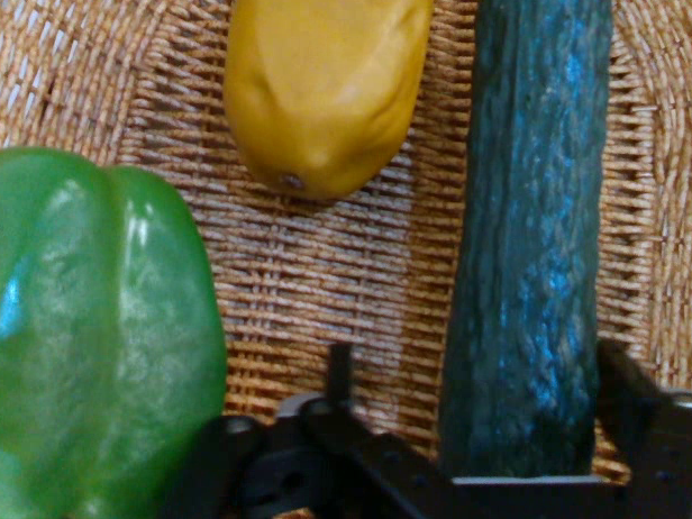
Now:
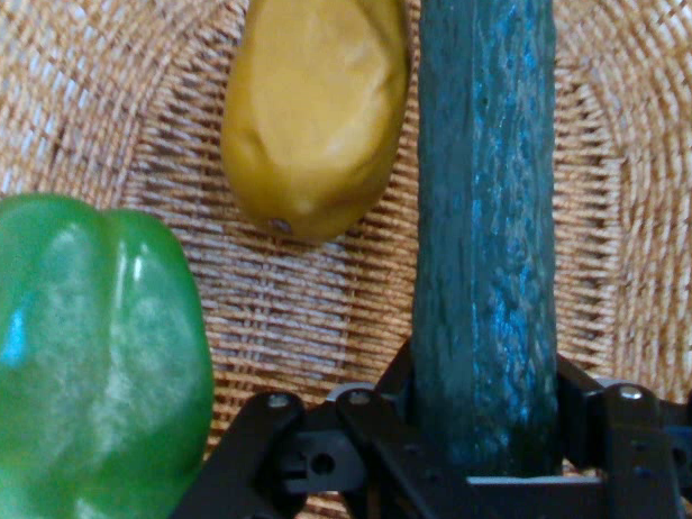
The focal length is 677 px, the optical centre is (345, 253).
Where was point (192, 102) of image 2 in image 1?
[190, 53]
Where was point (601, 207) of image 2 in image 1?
[633, 158]
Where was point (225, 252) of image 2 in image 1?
[230, 213]
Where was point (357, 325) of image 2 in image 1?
[374, 288]
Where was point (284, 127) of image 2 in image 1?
[294, 70]
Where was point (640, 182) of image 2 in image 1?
[674, 131]
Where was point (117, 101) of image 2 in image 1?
[110, 53]
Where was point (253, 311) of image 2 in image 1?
[262, 276]
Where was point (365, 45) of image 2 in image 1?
out of view
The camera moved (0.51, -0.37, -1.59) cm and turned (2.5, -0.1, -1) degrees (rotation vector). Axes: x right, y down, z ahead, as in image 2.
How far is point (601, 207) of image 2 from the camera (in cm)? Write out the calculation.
Same point in image 1: (633, 158)
Lens distortion: small
With the camera's turn undone = (633, 158) rotated by (-2.5, 0.1, 1) degrees = (634, 193)
Parallax in x = 634 − 601 = 33 px
Pixels from centre = 634 − 345 = 289 px
Depth = (focal length × move right − pixels from centre × move ahead) ÷ parallax = (677 × 0.51 − 289 × (-1.59)) ÷ 33 = (345.27 − (-459.51)) ÷ 33 = 804.78 ÷ 33 = 24.4 cm
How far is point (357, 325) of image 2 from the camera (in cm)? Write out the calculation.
Same point in image 1: (374, 288)
Lens distortion: small
With the camera's turn undone = (374, 288) rotated by (-2.5, 0.1, 1) degrees = (374, 318)
Parallax in x = 374 − 357 = 17 px
Pixels from centre = 374 − 345 = 29 px
Depth = (focal length × move right − pixels from centre × move ahead) ÷ parallax = (677 × 0.51 − 29 × (-1.59)) ÷ 17 = (345.27 − (-46.11)) ÷ 17 = 391.38 ÷ 17 = 23.0 cm
